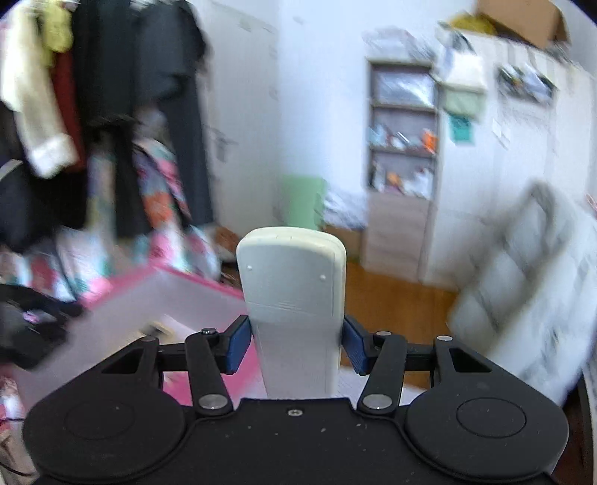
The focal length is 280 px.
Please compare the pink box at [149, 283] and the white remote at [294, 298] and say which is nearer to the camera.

the white remote

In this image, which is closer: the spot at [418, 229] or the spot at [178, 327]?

the spot at [178, 327]

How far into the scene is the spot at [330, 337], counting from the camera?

119mm

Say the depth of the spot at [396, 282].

1874mm

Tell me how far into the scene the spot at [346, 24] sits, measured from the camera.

1517mm

